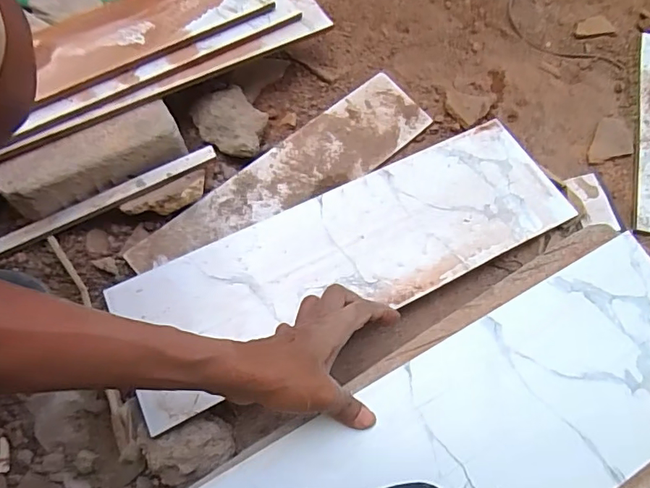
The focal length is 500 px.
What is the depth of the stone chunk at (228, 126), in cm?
60.5
